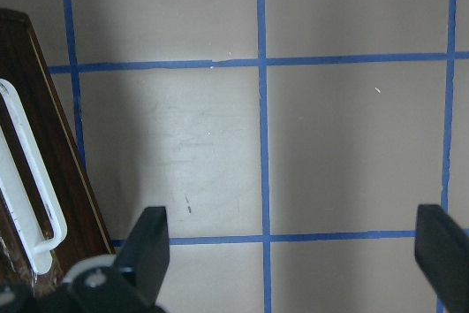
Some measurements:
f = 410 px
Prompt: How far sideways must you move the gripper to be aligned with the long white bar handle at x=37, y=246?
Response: Left 220 mm.

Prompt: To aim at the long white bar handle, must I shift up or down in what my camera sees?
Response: Down.

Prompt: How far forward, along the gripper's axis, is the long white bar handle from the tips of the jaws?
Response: Roughly 190 mm.

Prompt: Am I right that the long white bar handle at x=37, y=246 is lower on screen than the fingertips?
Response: Yes.

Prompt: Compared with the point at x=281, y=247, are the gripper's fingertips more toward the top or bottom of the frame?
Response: Top.

